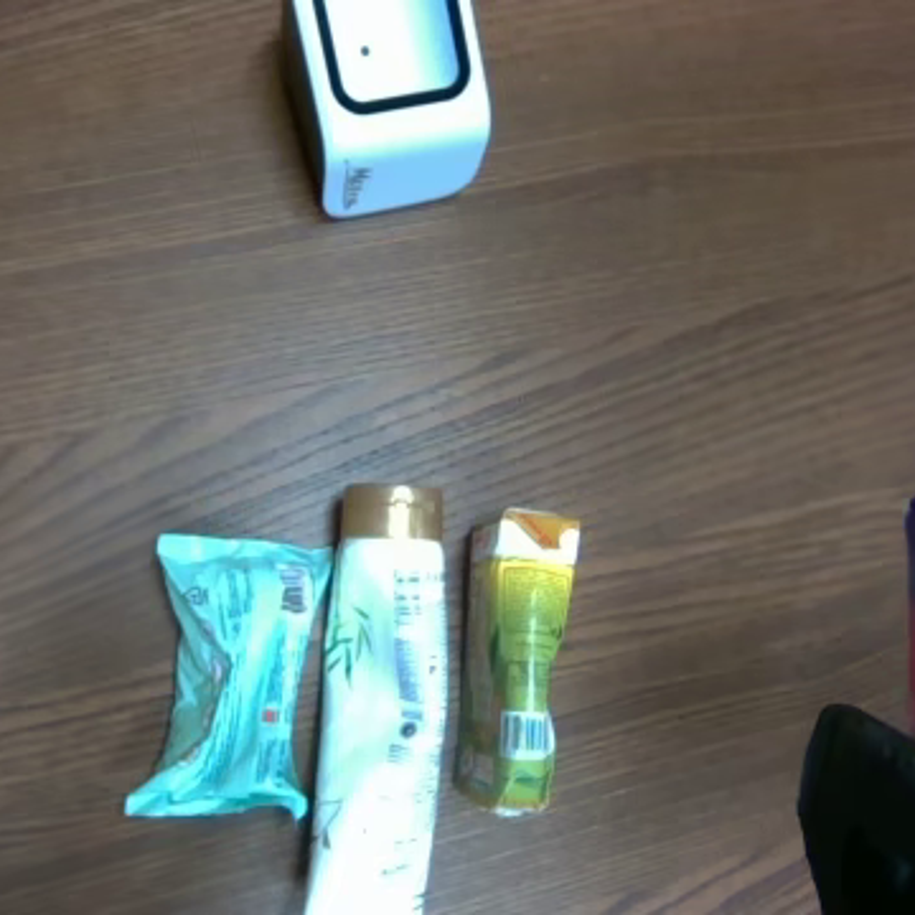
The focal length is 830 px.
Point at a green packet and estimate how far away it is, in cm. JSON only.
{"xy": [242, 583], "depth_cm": 38.5}
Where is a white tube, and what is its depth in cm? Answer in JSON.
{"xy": [385, 710], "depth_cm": 36.8}
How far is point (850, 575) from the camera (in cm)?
46.1
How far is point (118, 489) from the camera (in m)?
0.412
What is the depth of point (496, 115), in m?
0.487
